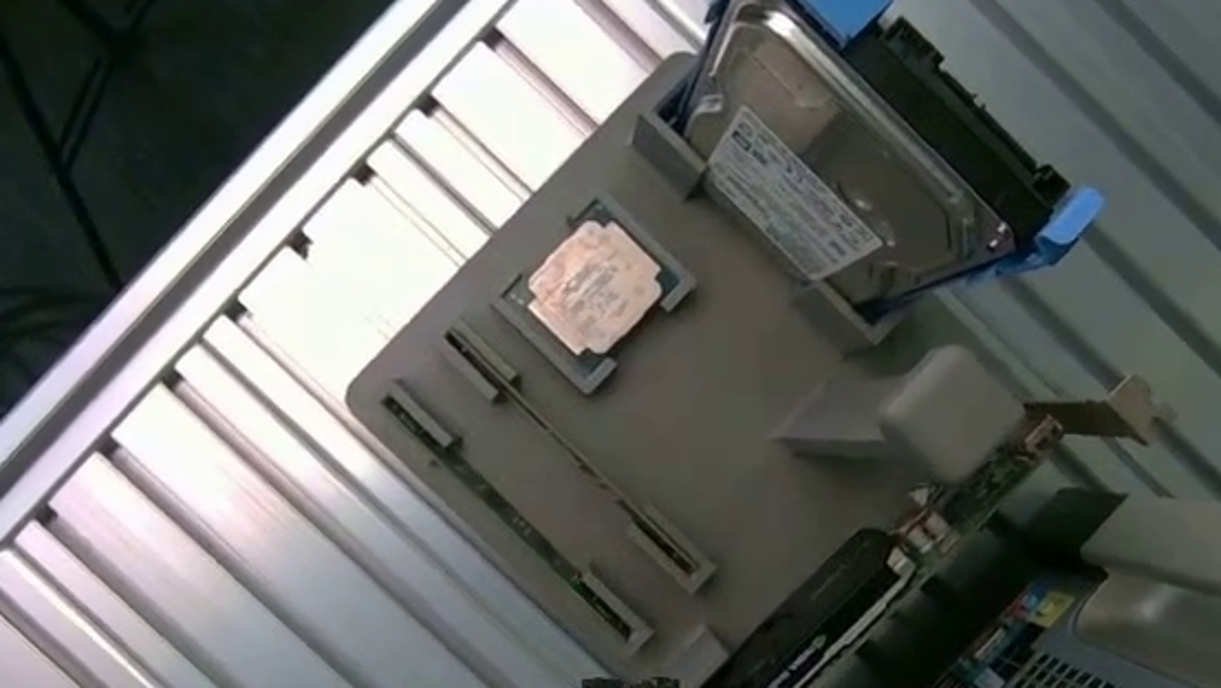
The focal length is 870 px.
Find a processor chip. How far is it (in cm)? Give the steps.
Location: (598, 285)
Endpoints: (550, 332), (638, 245)
Size in pixels = √((638 − 550)² + (332 − 245)²) = 124 px
Physical size ≈ 5.0 cm
Depth = focal length × physical size / size in pixels = 870 × 5.0 / 124 = 35.1 cm
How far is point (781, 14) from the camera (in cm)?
22.2
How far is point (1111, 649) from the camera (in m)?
0.292
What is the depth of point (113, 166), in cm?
118.7
